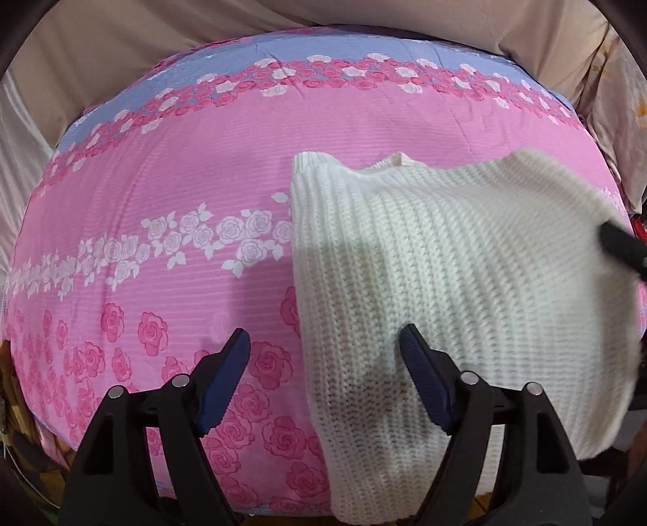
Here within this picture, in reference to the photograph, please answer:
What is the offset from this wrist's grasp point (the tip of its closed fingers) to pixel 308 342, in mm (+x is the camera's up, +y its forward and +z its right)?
(-9, 3, -8)

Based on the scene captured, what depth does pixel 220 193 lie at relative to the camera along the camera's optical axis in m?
0.218

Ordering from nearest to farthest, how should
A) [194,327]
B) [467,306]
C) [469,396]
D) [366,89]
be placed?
[469,396], [467,306], [194,327], [366,89]

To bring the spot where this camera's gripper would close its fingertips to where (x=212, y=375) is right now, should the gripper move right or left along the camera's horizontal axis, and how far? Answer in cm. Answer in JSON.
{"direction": "left", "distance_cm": 3.9}

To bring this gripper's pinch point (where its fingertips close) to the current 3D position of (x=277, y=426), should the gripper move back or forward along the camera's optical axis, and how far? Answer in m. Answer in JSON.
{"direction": "forward", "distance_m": 0.021}

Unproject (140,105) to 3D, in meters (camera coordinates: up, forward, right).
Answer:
(0.294, 0.299, -0.341)

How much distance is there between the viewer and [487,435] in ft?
0.141

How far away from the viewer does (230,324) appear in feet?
0.585

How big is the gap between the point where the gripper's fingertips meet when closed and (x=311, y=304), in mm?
15

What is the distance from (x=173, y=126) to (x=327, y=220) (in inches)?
11.53

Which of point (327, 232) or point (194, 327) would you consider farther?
point (194, 327)

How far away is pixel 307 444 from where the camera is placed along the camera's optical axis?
14.6 centimetres

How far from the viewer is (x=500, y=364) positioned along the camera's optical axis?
94mm

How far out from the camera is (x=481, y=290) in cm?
11.0

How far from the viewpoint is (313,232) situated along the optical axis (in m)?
0.146

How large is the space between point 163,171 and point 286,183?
0.154m

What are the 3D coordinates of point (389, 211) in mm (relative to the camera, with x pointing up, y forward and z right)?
(29, 135, 38)

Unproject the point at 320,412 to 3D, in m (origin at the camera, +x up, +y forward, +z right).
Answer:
(-0.084, 0.122, -0.002)

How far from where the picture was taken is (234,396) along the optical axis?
0.160 m

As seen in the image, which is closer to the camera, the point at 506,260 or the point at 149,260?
the point at 506,260

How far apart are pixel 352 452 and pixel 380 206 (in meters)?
0.142

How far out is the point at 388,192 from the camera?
0.149m

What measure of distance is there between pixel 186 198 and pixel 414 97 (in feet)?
1.033

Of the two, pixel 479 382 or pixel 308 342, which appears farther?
pixel 308 342

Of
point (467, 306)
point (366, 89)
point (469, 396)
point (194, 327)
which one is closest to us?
point (469, 396)

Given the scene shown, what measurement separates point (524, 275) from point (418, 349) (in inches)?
3.02

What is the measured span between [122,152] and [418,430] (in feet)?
1.493
